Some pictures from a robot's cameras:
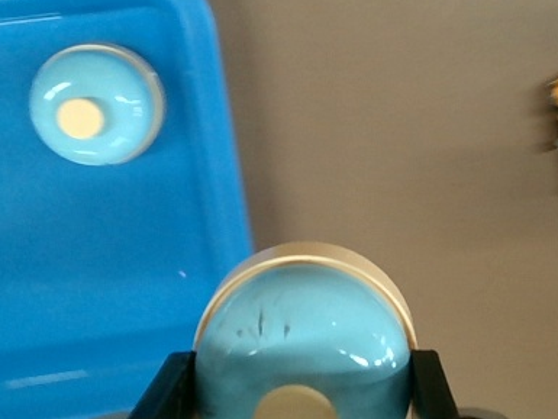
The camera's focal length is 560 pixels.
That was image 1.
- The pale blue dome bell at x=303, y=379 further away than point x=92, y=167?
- no
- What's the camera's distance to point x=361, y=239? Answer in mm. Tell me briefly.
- About 348 mm from the camera.
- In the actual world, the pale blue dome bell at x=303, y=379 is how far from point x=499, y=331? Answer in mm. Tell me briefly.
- approx 287 mm
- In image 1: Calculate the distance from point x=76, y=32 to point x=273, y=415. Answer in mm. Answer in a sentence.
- That's roughly 238 mm.
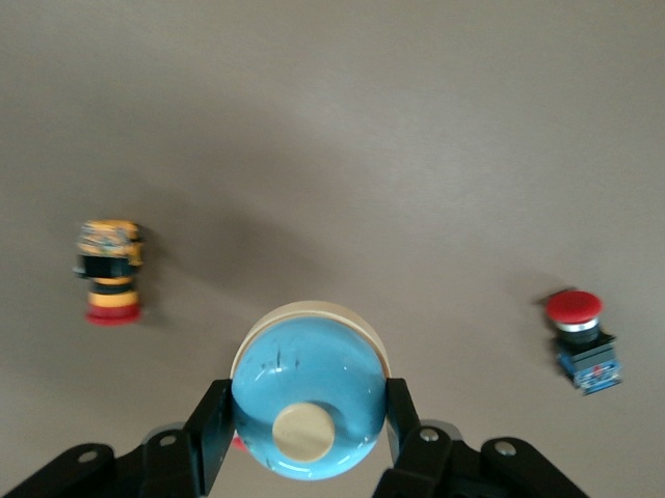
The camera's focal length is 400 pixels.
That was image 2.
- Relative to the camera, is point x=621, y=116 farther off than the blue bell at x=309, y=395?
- yes
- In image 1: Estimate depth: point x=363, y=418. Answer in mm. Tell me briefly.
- Maybe 135 mm.
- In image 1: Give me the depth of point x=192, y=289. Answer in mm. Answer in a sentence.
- The camera is 355 mm from point x=192, y=289.
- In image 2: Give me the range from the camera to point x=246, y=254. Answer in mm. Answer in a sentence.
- It's roughly 317 mm from the lens.
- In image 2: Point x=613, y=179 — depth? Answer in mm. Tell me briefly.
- About 304 mm.
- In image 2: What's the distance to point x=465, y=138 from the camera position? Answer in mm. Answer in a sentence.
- Its depth is about 296 mm.
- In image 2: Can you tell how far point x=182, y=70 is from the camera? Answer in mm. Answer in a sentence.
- The depth is 284 mm.
